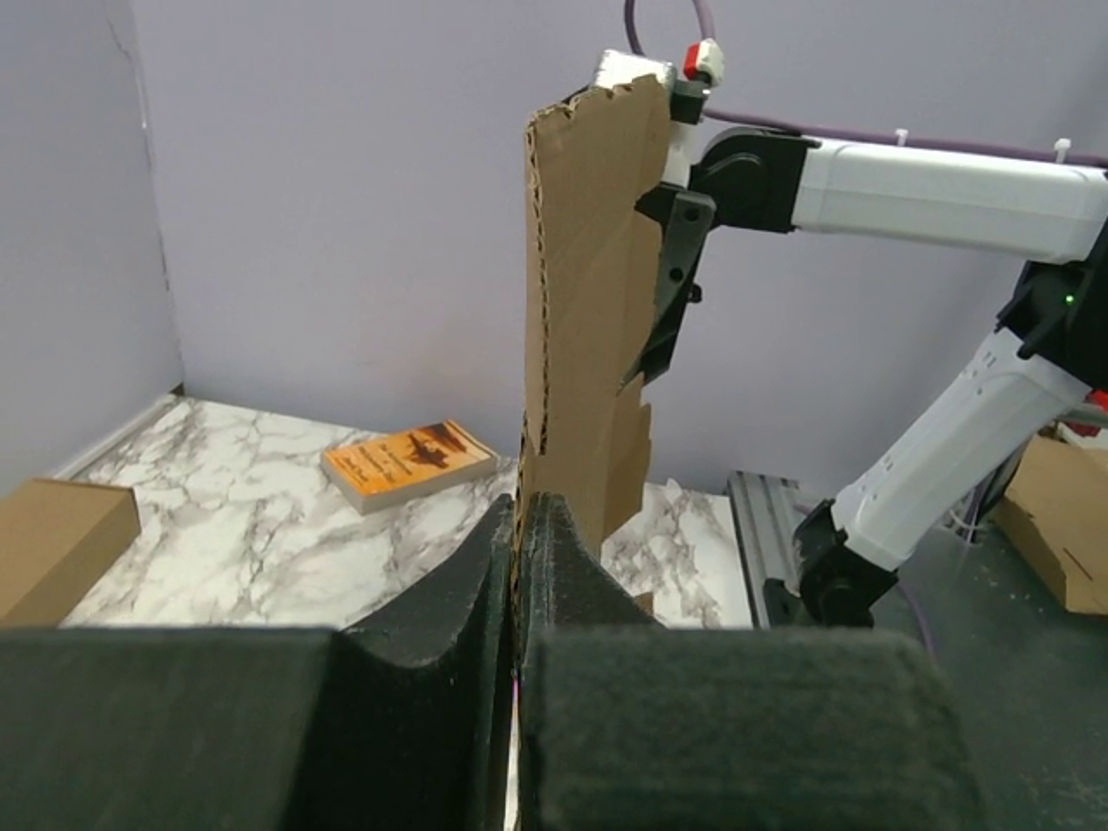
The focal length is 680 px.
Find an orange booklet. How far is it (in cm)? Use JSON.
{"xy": [393, 468], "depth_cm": 76.7}
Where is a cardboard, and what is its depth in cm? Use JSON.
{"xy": [63, 528], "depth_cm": 56.6}
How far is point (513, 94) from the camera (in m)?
0.703
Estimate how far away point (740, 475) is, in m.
0.893
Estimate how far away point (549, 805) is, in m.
0.029
